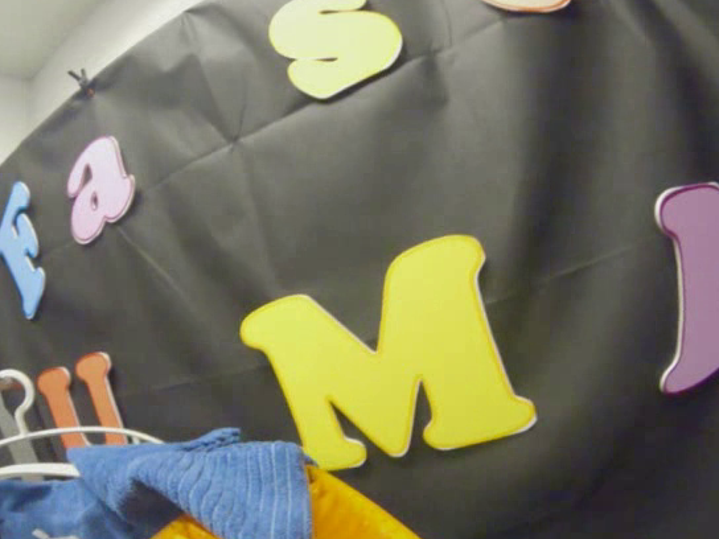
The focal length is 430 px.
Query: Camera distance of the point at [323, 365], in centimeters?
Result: 55.8 centimeters.
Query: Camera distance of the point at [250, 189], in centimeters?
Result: 62.3 centimeters.
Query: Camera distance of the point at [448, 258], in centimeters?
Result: 51.3 centimeters.
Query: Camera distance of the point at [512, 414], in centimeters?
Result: 48.0 centimeters.
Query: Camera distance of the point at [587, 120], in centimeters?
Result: 46.7 centimeters.
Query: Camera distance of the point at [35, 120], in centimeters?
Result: 139.4 centimeters.
